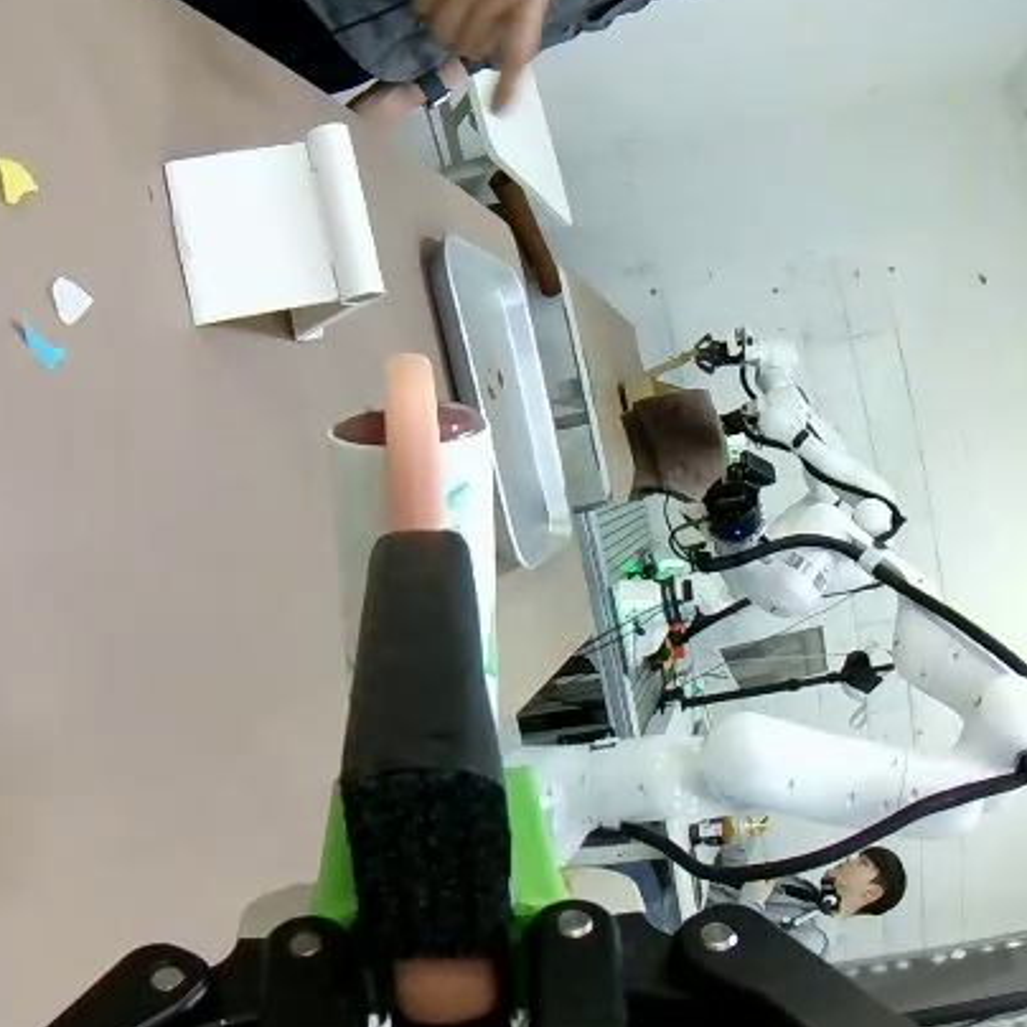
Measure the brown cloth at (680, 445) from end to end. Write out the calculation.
True size ≈ 11.4 cm
Endpoints: (631, 450), (722, 441)
Size in pixels = √((722 − 631)² + (450 − 441)²) = 91 px
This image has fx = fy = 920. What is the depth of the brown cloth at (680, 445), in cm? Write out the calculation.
Depth = focal length × true size ÷ size in pixels = 920 × 11.4 ÷ 91 = 115.3 cm
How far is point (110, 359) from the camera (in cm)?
42.4
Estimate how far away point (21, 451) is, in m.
0.36
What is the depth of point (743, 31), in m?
2.97
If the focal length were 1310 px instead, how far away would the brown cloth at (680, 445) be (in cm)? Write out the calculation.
Depth = focal length × true size ÷ size in pixels = 1310 × 11.4 ÷ 91 = 164.1 cm
